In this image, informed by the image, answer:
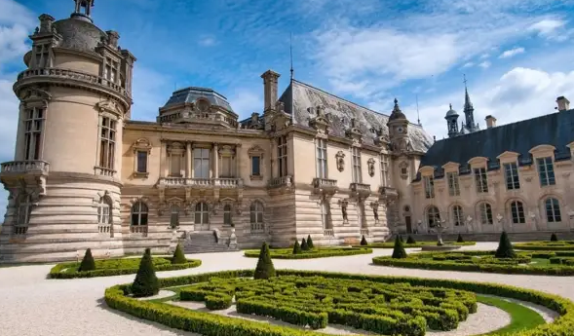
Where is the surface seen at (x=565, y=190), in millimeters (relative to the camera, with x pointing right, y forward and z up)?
(27213, 36391, -2193)

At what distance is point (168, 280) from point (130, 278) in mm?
3809

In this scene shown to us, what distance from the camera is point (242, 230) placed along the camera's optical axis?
35547 millimetres

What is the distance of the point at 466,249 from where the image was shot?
27114 millimetres

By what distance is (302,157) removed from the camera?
3721 cm

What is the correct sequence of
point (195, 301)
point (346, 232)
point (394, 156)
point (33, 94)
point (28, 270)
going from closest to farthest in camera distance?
point (195, 301) < point (28, 270) < point (33, 94) < point (346, 232) < point (394, 156)

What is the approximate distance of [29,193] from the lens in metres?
26.1

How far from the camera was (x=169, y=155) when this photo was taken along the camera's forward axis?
34.8m

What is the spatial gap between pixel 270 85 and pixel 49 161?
873 inches

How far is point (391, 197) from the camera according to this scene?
157 feet

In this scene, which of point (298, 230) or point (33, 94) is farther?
point (298, 230)

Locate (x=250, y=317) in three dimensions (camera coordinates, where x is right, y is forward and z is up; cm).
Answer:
(-90, 941, -374)

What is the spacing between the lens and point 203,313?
889cm

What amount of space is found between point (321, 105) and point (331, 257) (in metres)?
22.1

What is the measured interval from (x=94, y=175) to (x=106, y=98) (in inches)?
251

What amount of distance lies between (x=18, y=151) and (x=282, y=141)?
21.7 metres

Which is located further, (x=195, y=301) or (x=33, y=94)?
(x=33, y=94)

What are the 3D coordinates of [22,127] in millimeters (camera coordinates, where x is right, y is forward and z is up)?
(-19318, 27722, 2990)

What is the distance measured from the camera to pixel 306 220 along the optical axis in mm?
36018

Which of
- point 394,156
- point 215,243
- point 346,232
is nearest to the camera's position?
point 215,243

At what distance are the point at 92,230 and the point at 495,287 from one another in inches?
1023

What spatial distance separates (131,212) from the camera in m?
32.6

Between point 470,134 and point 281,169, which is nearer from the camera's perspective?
point 281,169
